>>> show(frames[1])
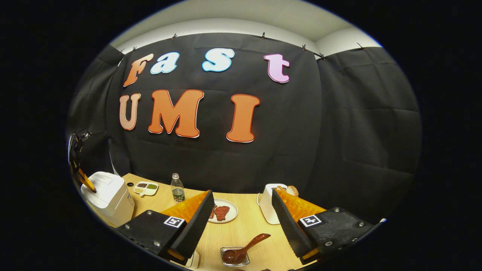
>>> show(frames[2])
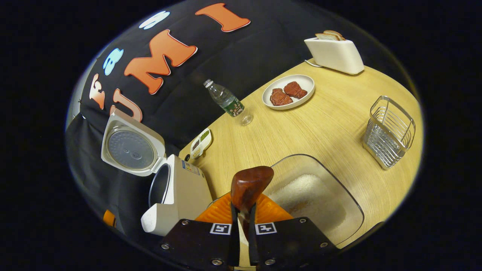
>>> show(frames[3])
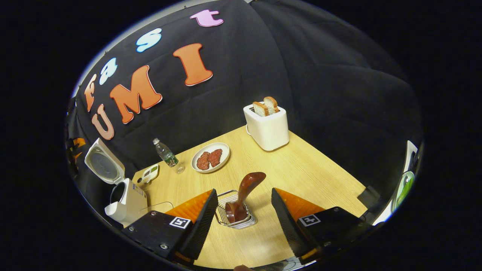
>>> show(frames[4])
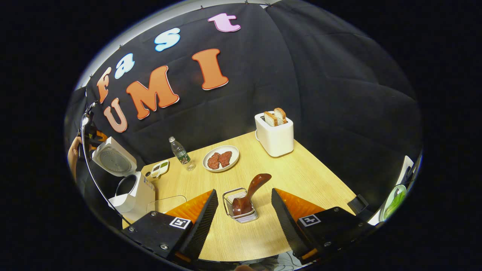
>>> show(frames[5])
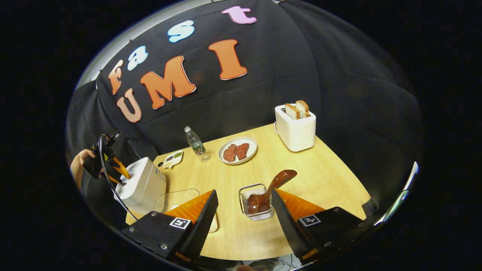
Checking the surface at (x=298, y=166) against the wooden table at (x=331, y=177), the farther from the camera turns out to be the surface at (x=298, y=166).
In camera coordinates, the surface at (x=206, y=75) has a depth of 57.8 cm.
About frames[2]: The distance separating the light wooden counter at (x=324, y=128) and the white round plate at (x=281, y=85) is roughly 28.8 cm.
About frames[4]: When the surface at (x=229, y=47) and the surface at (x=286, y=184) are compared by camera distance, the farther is the surface at (x=229, y=47).
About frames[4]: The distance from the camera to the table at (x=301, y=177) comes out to 37.5 cm.
